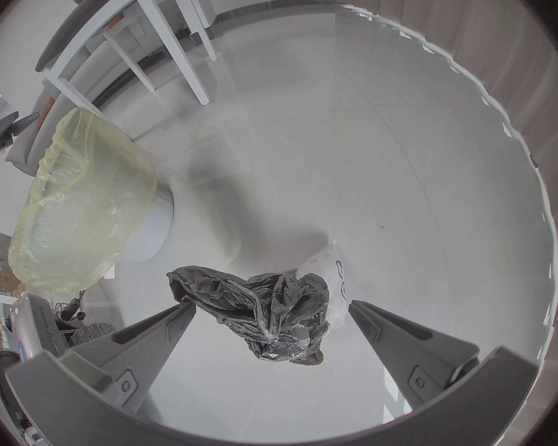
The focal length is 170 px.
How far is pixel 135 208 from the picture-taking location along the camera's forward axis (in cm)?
18.6

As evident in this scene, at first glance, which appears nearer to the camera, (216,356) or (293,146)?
(216,356)

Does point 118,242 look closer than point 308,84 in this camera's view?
Yes

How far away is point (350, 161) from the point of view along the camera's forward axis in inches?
10.74

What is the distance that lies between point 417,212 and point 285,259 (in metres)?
0.234

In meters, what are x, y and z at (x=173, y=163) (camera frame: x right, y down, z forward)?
(-0.254, -0.144, 0.341)

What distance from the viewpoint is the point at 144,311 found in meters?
0.252

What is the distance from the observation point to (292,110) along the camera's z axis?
12.86 inches

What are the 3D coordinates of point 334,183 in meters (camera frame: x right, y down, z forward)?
(0.092, -0.065, 0.266)

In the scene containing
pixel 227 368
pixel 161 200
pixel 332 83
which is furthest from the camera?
pixel 332 83

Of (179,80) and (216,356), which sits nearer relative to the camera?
(216,356)

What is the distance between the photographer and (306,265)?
0.777 ft

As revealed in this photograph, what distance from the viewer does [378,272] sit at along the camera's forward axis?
0.219 metres

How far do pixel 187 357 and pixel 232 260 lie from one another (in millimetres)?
204

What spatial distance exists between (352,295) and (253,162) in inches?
11.03

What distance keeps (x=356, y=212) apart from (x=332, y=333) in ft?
0.600

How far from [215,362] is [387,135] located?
0.523 meters

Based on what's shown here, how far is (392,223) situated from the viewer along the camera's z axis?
234mm

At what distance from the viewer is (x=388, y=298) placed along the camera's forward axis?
20.6 centimetres

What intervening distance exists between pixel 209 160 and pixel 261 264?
24.1cm

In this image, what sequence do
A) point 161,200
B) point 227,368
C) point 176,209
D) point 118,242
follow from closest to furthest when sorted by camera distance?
1. point 118,242
2. point 227,368
3. point 161,200
4. point 176,209

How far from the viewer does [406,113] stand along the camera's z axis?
28.6 centimetres

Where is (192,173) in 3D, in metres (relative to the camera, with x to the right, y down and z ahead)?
(-0.183, -0.105, 0.319)
